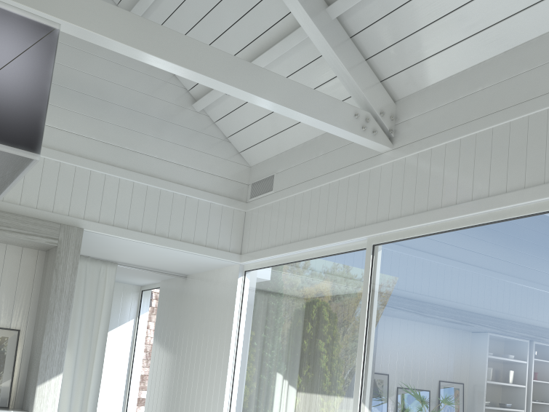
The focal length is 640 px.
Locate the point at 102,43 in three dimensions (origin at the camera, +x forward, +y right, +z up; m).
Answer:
(4.02, -1.00, 0.94)

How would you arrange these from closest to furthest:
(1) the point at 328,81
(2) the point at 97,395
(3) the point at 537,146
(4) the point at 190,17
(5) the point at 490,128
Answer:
1. (3) the point at 537,146
2. (5) the point at 490,128
3. (1) the point at 328,81
4. (4) the point at 190,17
5. (2) the point at 97,395

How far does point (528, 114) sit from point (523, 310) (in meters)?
1.21

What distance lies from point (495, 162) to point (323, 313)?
2022 mm

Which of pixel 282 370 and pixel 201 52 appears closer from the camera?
pixel 201 52

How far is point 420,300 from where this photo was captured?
4.39 meters

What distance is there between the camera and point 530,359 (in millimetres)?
3512

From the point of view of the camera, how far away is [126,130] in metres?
6.37

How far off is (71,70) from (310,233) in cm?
264

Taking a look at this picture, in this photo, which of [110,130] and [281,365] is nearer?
[281,365]

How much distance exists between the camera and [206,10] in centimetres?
582

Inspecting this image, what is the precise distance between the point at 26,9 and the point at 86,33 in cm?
32

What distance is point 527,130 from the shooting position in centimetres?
395

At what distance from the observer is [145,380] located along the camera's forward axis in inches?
373

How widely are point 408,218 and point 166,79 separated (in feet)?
10.4

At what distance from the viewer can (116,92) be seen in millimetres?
6398

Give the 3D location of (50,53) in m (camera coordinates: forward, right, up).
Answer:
(1.35, -0.44, 0.29)

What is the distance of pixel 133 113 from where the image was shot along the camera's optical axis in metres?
6.45

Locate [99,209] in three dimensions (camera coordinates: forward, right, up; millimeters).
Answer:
(6091, -1614, -41)

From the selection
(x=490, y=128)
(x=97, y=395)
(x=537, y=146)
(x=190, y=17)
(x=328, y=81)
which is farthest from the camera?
(x=97, y=395)

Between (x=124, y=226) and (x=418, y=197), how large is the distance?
2.91 metres

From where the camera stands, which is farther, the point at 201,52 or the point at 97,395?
the point at 97,395

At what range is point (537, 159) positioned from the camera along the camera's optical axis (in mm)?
3827
